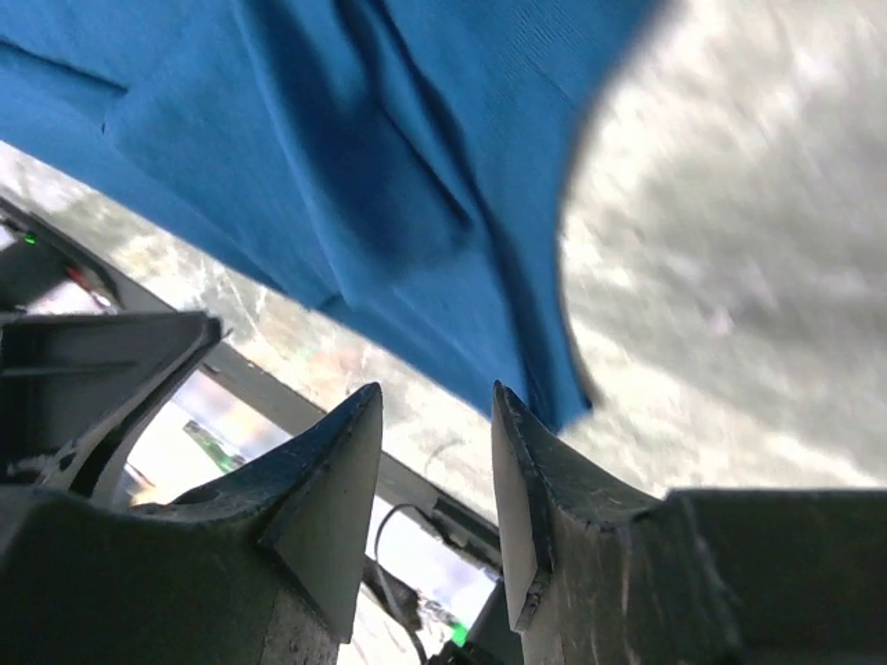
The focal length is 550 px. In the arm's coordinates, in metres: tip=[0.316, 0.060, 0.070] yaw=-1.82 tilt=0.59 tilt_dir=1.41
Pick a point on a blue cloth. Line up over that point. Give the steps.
Blue cloth: pixel (365, 153)
Where the gripper would land: (529, 280)
Error right in the image ≈ -0.051 m
Error up in the image ≈ 0.037 m
Image right, in the arm's axes = (cos(yaw), sin(yaw)) = (cos(-1.82), sin(-1.82)) = (-0.247, -0.969)
Image up, in the arm's axes = (-sin(yaw), cos(yaw)) = (0.969, -0.247)
Move = error right · image right + error up · image up = -0.051 · (-0.247, -0.969) + 0.037 · (0.969, -0.247) = (0.048, 0.040) m
Goal = tip + move = (0.316, 0.060) + (0.048, 0.040) = (0.364, 0.100) m
Length of the move = √(0.048² + 0.040²) = 0.062 m
Lined up already (within 0.02 m)? 0.062 ≥ 0.02, so no
